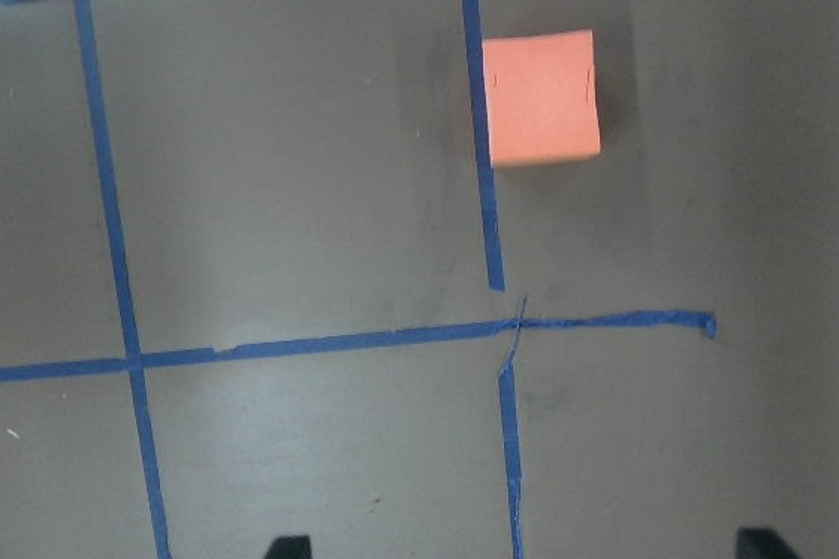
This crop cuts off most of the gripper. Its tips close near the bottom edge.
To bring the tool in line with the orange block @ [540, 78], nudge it right.
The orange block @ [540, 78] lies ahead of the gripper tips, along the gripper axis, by 23.5 cm.
